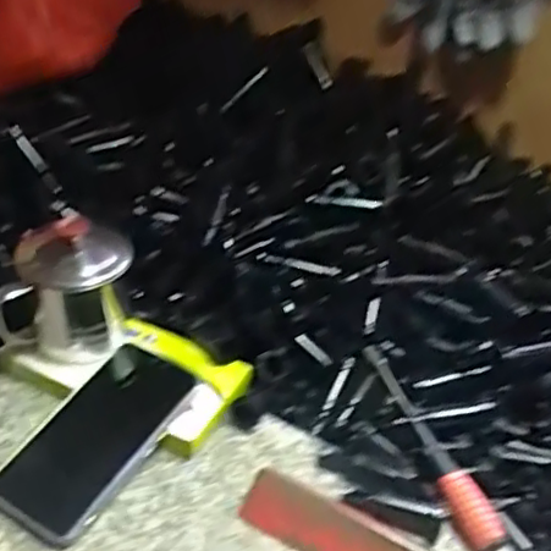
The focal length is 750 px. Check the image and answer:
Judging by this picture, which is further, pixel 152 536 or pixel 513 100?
pixel 513 100

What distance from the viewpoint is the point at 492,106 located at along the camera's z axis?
0.739 meters

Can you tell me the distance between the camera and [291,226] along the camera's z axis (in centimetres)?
64.4

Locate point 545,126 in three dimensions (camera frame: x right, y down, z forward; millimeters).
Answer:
(238, -129, 734)

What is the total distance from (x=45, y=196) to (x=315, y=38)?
0.314 m

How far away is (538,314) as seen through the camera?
0.585m

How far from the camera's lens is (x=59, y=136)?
2.299 feet

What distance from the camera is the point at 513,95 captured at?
0.732 meters

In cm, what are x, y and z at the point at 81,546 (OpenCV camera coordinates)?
(-12.2, 17.1, 44.7)

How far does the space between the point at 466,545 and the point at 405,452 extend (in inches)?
3.00

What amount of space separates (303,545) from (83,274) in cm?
23.7

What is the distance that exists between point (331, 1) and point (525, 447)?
1.554ft

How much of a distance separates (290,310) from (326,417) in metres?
0.089

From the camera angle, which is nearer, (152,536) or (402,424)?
(152,536)

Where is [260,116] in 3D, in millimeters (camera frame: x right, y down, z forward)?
(-16, -148, 745)

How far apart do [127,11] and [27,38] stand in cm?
10.7

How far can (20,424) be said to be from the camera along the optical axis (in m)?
0.530

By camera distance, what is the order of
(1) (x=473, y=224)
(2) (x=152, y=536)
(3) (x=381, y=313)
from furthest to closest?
(1) (x=473, y=224)
(3) (x=381, y=313)
(2) (x=152, y=536)

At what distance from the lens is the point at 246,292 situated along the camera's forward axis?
61.4 cm

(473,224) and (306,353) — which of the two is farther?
(473,224)

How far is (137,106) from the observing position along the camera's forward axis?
72.5 centimetres

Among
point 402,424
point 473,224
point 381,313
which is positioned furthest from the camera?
point 473,224

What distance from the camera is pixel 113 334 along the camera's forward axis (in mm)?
555
